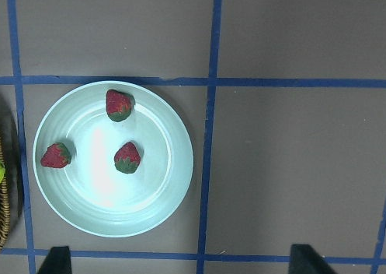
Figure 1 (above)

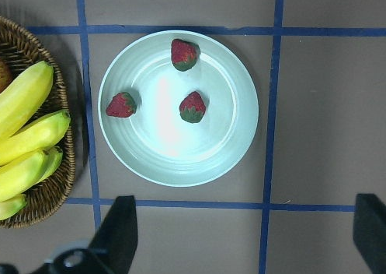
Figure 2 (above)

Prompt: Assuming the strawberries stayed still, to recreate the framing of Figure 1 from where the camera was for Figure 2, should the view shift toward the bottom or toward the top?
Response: toward the top

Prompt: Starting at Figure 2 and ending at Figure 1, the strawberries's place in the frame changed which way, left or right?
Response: left

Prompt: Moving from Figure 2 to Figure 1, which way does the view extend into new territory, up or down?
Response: up

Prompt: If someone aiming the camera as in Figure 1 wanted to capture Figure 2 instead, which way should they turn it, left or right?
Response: left

